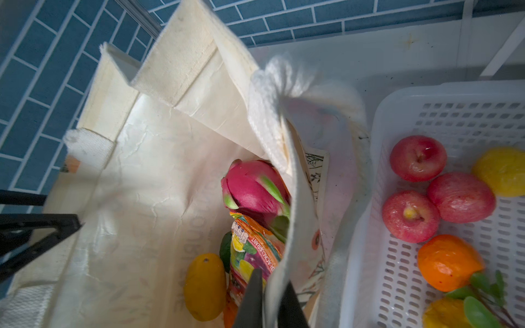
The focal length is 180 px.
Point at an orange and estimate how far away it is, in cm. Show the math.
Location: (449, 260)
Edges: (428, 282), (467, 243)
Size in pixels = sqrt((467 - 428)**2 + (282 - 243)**2) = 55 px
Actual size ~ 6.1 cm
Depth = focal length * actual size / size in pixels = 180 * 6.1 / 55 = 20.0 cm
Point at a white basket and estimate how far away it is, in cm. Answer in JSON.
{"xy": [469, 114], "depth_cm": 22.2}
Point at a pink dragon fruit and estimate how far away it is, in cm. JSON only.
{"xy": [256, 195], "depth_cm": 22.4}
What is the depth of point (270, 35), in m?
0.513
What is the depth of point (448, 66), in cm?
31.5
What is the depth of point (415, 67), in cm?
33.8
